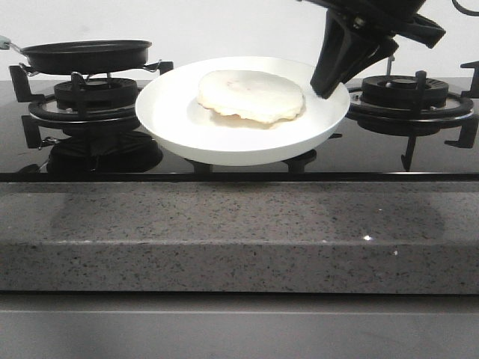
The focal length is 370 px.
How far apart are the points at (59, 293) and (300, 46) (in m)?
0.651
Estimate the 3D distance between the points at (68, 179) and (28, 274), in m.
0.095
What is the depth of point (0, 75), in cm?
80.0
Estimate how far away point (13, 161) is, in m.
0.872
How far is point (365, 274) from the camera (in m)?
0.239
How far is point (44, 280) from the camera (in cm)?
24.4
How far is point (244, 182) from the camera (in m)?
0.311
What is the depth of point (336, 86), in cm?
33.4
